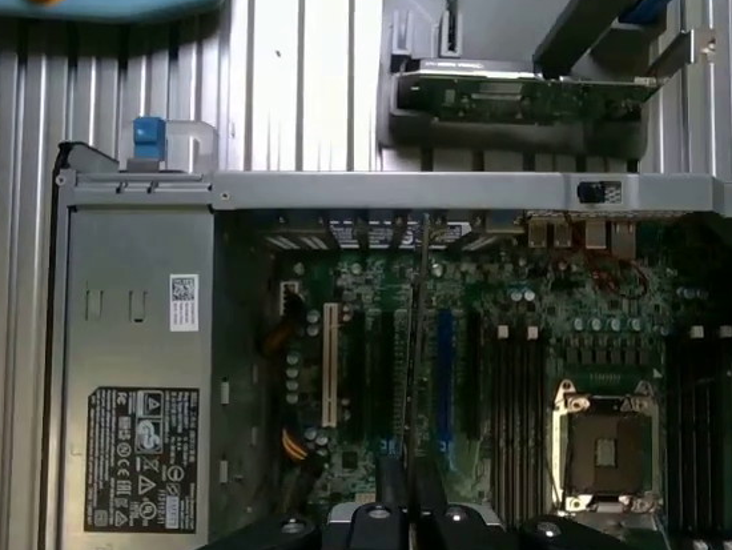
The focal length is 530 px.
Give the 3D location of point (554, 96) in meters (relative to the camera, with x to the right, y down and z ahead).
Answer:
(0.123, -0.117, 0.341)

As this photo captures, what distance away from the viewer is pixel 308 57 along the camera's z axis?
41.2cm

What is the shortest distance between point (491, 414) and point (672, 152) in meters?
0.249

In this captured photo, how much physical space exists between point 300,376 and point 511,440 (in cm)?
15.9

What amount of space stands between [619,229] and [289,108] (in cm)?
25.9

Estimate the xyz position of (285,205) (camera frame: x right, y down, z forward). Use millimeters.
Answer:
(-36, -31, 233)

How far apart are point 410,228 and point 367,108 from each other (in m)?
0.167

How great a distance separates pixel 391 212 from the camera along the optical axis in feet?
0.841

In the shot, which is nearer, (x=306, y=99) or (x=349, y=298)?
(x=349, y=298)

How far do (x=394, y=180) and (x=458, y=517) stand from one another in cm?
15.5

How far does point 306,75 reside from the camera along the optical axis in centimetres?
41.2

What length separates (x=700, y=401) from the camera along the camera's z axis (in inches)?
14.76

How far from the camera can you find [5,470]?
0.388 meters

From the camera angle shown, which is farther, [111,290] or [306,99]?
[306,99]

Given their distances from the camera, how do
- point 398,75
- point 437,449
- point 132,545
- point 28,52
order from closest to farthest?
point 132,545 < point 398,75 < point 437,449 < point 28,52

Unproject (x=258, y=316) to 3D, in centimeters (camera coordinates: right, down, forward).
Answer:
(-6.8, 2.6, 33.5)

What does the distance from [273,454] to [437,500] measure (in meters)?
0.274

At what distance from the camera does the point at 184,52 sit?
0.412 m

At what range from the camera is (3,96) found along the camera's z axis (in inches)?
16.07

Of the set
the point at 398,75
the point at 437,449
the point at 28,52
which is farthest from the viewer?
the point at 28,52

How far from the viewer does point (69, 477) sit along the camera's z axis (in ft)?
0.758

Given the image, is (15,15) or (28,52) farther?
(28,52)

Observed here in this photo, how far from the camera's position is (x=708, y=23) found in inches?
16.26
